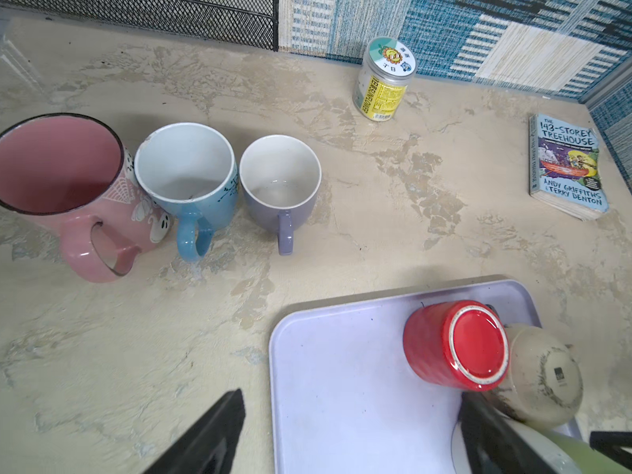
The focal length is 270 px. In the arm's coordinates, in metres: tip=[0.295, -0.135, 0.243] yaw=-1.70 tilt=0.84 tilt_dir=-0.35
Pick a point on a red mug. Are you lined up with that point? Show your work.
Red mug: pixel (459, 345)
Going straight down, the gripper lands at: (301, 348)
Error right in the image ≈ 0.151 m
Error up in the image ≈ 0.003 m
Image right, in the arm's axes = (cos(yaw), sin(yaw)) = (cos(-1.70), sin(-1.70)) = (-0.129, -0.992)
Image up, in the arm's axes = (-sin(yaw), cos(yaw)) = (0.992, -0.129)
Move = error right × image right + error up × image up = 0.151 × (-0.129, -0.992) + 0.003 × (0.992, -0.129) = (-0.017, -0.150) m
Goal = tip + move = (0.295, -0.135) + (-0.017, -0.150) = (0.278, -0.285) m
Distance to move = √((-0.017)² + (-0.150)²) = 0.151 m
Lined up (within 0.02 m)? 0.151 ≥ 0.02, so no
